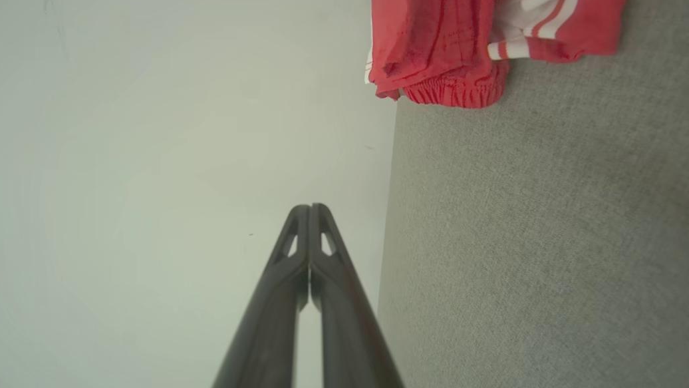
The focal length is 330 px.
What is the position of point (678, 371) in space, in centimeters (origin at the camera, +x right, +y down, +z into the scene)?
(12.0, 6.4, 11.6)

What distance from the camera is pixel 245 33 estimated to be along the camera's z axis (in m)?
0.512

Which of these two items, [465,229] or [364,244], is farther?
[364,244]

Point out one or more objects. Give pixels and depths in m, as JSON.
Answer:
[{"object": "garment", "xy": [461, 13], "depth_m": 0.164}]

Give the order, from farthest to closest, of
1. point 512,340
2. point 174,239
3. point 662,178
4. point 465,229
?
point 174,239, point 465,229, point 512,340, point 662,178

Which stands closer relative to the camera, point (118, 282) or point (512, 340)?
point (512, 340)

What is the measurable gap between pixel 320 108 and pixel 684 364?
0.527 metres

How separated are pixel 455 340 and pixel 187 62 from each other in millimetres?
542

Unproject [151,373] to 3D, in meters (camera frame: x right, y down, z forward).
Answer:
(-0.491, 0.456, 0.773)

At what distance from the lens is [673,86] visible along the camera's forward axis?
0.391 ft

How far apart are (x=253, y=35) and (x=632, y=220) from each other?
530mm

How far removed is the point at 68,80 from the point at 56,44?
0.176ft

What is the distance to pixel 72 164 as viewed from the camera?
550 millimetres

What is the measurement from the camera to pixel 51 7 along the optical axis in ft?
1.479

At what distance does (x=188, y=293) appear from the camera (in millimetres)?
688

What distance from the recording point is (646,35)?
12.8cm

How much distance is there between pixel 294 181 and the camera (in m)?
0.620

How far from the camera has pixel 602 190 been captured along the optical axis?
0.479ft
